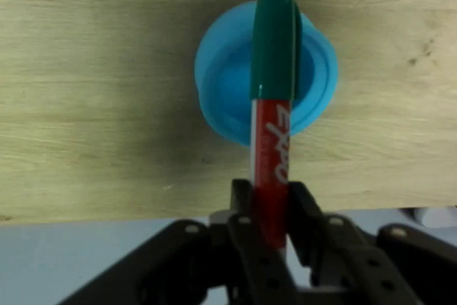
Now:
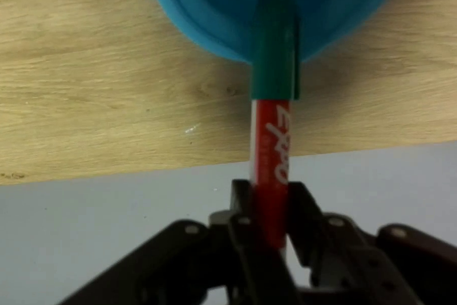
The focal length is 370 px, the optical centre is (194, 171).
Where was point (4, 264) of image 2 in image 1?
out of view
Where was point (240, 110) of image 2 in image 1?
[209, 175]
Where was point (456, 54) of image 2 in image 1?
[345, 152]
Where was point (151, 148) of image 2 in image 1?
[133, 200]
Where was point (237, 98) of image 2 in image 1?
[208, 167]
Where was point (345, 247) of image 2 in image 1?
on the gripper
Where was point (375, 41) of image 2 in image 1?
[300, 138]
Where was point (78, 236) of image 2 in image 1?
[8, 295]
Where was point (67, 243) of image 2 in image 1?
out of view
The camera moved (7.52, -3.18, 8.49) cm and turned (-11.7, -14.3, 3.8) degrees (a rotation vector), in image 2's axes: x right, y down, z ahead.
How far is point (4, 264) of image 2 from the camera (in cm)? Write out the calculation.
Same point in image 1: out of view, so can't triangulate
Depth by eye ≈ 74.1 cm
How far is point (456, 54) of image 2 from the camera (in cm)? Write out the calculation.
Same point in image 1: (345, 152)
Lens distortion: small
With the camera's turn undone = (345, 152) rotated by (11.7, 14.3, -3.8) degrees = (472, 49)
Shift in x = 472 - 456 = 16 px
Pixels from centre = 472 - 194 = 278 px
Depth = (focal length × move right - pixels from centre × move ahead) / shift = (370 × 7.52 - 278 × 8.49) / 16 = (2782.4 - 2360.22) / 16 = 422.18 / 16 = 26.4 cm
